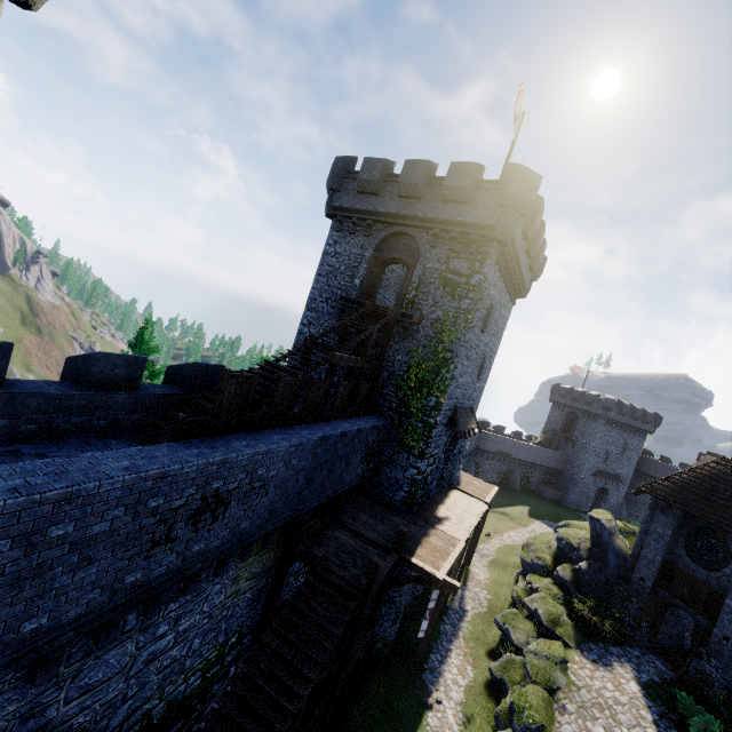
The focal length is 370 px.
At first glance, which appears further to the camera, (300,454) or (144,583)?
(300,454)

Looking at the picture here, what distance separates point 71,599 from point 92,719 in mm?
4271

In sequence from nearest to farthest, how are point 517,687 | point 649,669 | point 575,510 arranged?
point 517,687 < point 649,669 < point 575,510

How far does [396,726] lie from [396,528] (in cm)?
680

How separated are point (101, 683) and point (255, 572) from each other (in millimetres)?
4751

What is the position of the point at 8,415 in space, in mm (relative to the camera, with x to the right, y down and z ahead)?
(-7488, 1042, 7668)

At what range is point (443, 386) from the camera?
17672mm

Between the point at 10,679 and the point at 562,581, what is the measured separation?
2489 centimetres

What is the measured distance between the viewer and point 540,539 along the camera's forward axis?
27.0 meters

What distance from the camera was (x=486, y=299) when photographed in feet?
61.5

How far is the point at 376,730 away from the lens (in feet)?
43.9

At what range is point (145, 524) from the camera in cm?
664

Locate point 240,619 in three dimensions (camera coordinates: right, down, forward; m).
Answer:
(-4.11, 8.32, 12.02)

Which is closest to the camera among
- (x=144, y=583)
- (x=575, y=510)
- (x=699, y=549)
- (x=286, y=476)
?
(x=144, y=583)

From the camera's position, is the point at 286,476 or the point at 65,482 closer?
the point at 65,482

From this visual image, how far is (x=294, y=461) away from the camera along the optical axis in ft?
35.6

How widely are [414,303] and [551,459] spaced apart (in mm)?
48670

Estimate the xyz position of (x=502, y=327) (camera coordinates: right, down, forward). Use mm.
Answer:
(9278, -2601, 24844)

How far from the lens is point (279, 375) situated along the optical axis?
34.6 ft

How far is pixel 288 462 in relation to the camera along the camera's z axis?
34.7ft

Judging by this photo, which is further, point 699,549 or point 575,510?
point 575,510

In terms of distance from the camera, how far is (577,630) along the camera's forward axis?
18766mm

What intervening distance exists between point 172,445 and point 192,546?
2307 millimetres
